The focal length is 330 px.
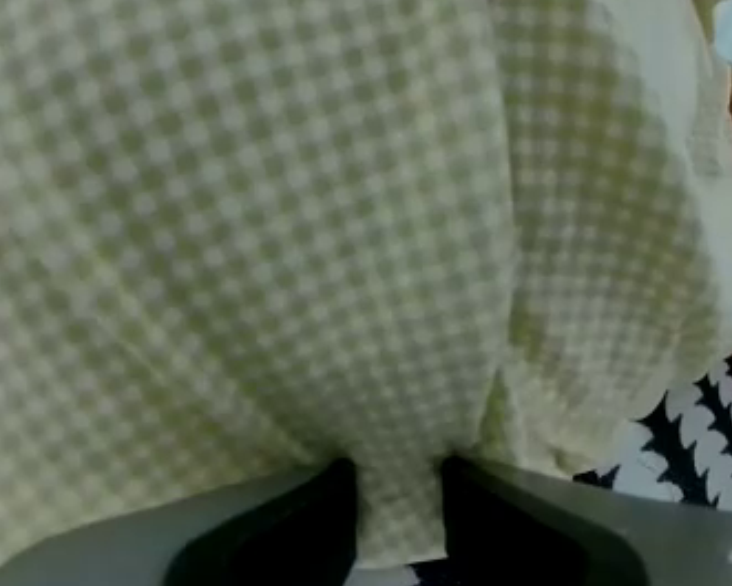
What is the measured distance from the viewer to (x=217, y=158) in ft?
0.183

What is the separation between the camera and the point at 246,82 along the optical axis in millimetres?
52

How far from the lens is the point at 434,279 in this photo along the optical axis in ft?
0.230

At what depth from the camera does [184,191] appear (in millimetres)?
57

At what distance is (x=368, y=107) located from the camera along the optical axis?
2.23 inches

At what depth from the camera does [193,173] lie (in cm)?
5.6

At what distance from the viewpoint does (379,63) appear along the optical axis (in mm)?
54
